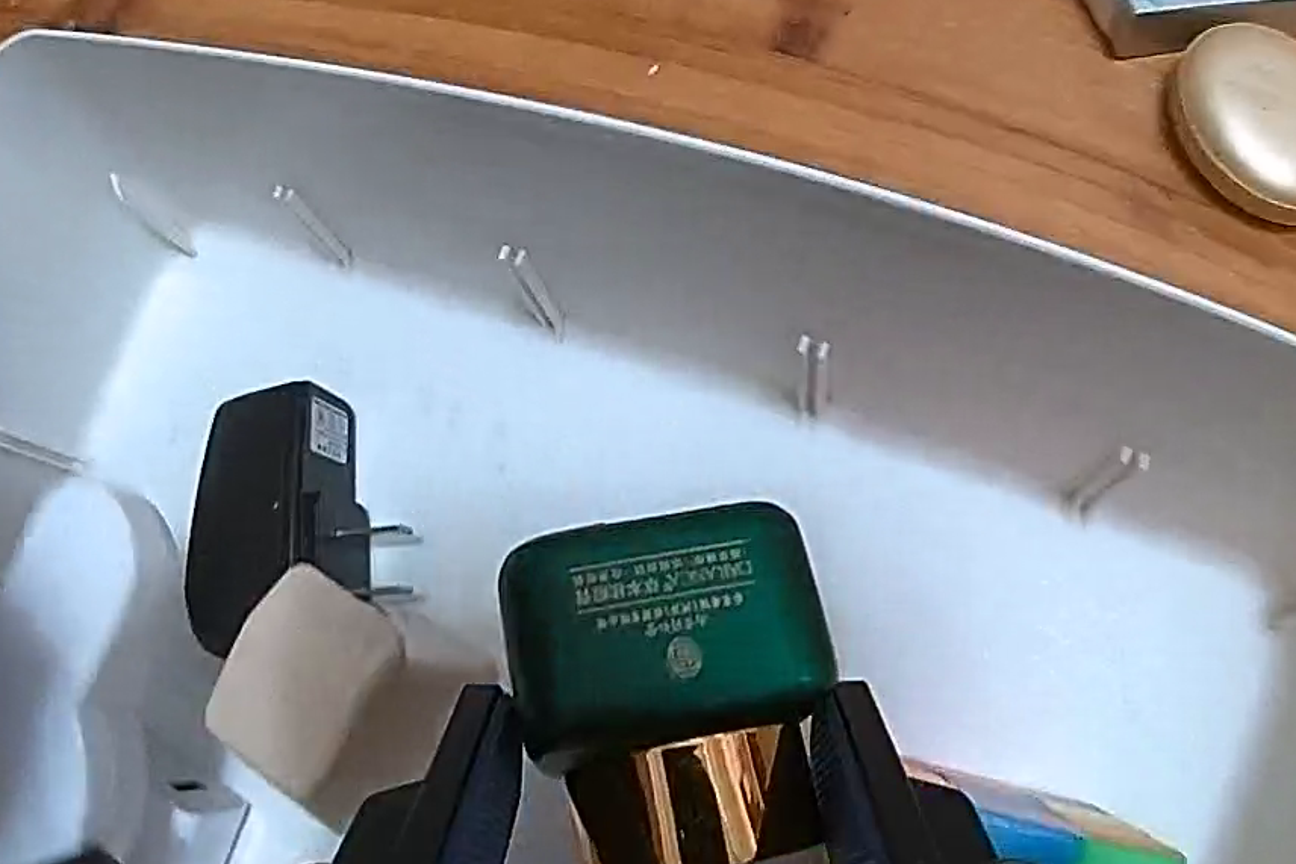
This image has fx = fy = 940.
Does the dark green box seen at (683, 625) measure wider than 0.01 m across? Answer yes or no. yes
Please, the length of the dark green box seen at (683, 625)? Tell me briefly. Looks like 0.038 m.
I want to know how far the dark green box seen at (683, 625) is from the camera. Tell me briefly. Roughly 0.107 m.
